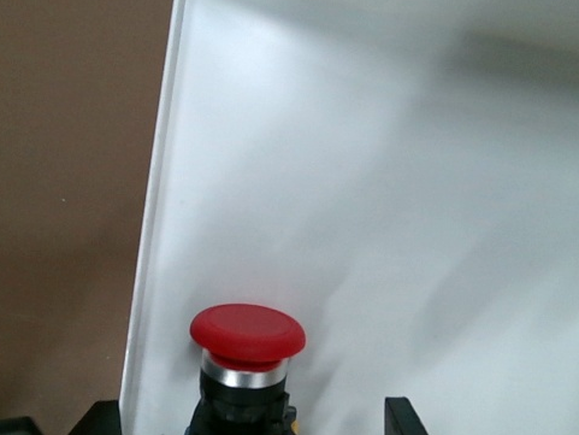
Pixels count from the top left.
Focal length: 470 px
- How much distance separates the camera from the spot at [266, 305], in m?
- 0.234 meters
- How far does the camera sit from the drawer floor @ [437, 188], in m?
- 0.236 meters
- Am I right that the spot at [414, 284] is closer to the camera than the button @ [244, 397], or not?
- no
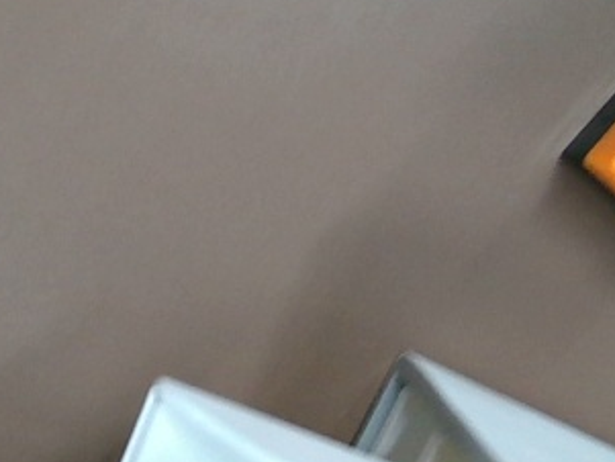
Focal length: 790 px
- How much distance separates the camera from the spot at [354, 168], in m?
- 0.441 meters
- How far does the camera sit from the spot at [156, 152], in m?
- 0.430 meters
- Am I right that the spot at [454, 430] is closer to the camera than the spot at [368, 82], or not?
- yes
